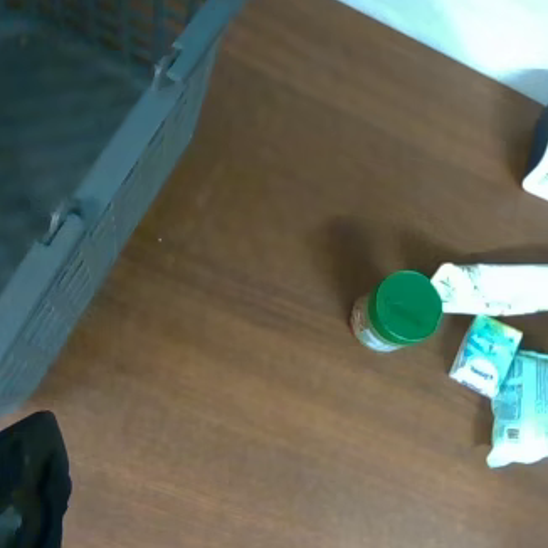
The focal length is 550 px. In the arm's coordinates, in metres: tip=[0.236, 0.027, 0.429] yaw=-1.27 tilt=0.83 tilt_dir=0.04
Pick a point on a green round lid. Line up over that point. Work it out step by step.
Green round lid: at (405, 301)
Where the gripper would land: (206, 439)
Gap right in the image ≈ 0.166 m
Gap up in the image ≈ 0.122 m
Image right, in the arm's axes = (cos(yaw), sin(yaw)) = (cos(-1.27), sin(-1.27)) = (0.296, -0.955)
Image up, in the arm's axes = (-sin(yaw), cos(yaw)) = (0.955, 0.296)
Move = gap right × image right + gap up × image up = 0.166 × (0.296, -0.955) + 0.122 × (0.955, 0.296) = (0.166, -0.122) m
Goal = tip + move = (0.236, 0.027) + (0.166, -0.122) = (0.402, -0.095) m
Length of the move = √(0.166² + (-0.122)²) = 0.206 m
Already lined up (within 0.02 m)? 0.206 ≥ 0.02, so no
